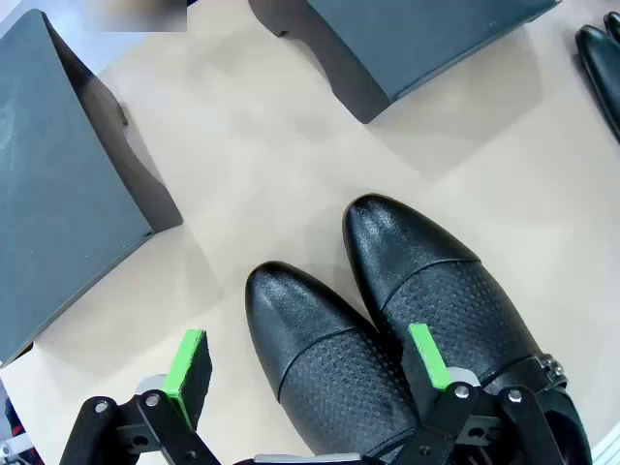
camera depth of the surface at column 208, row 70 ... 288 mm
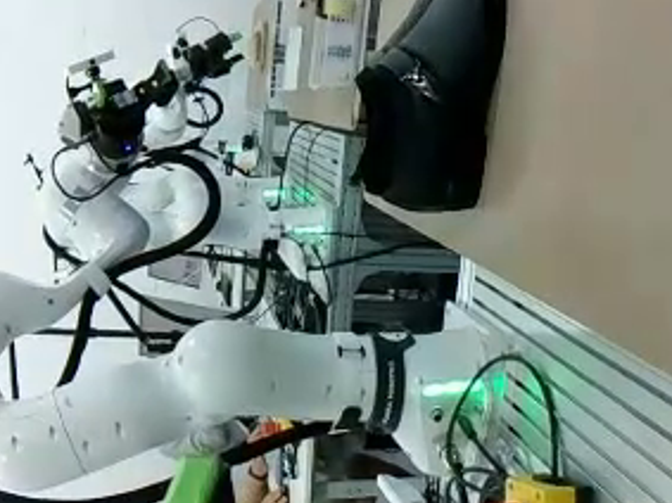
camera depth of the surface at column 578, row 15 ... 598 mm
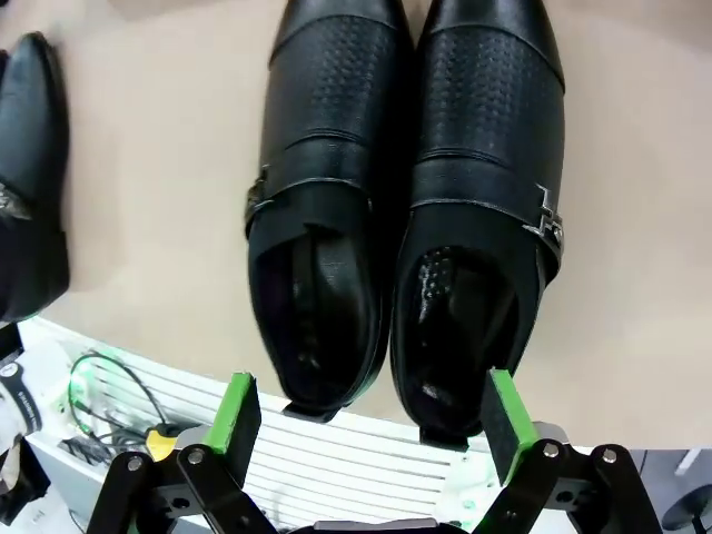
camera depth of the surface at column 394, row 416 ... 300 mm
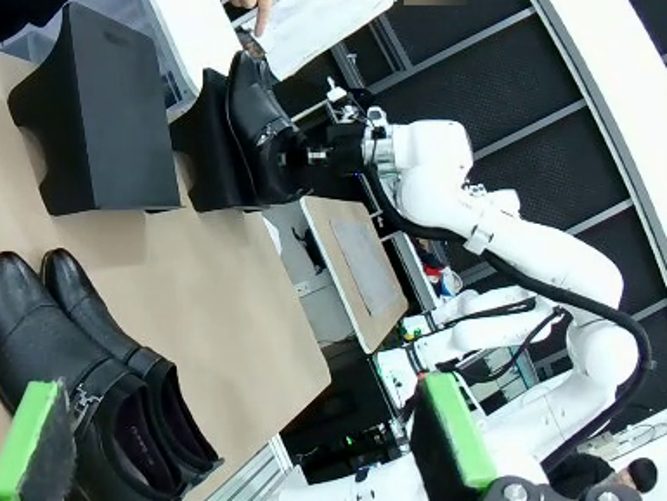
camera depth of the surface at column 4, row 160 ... 602 mm
